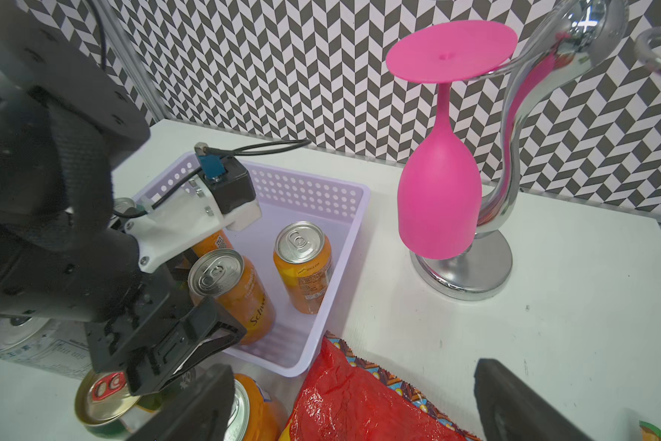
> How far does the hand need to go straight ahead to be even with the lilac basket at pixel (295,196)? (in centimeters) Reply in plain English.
Projected onto the approach axis, the distance from the fingertips to the lilac basket at pixel (295,196) comes to 32.9 cm.
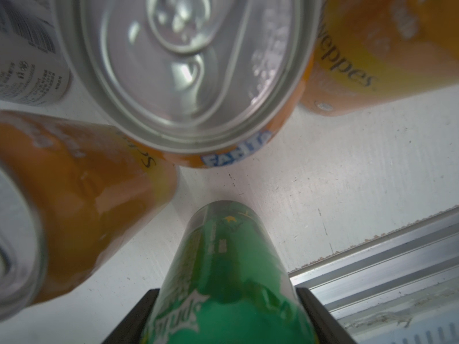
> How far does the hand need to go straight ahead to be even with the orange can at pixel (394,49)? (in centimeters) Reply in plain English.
Projected onto the approach axis, the distance from the fingertips to the orange can at pixel (394,49) comes to 1.3 cm.
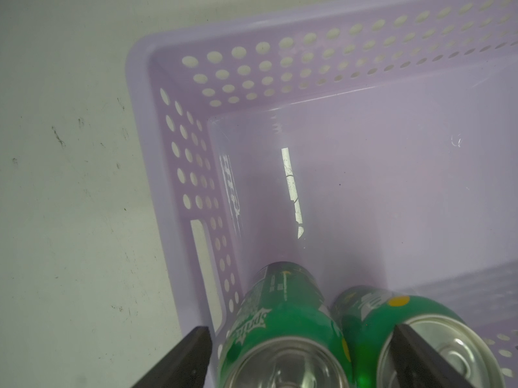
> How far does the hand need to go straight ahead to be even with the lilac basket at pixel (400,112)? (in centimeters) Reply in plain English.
Projected onto the approach axis, the distance from the fingertips to the lilac basket at pixel (400,112) comes to 15.7 cm.
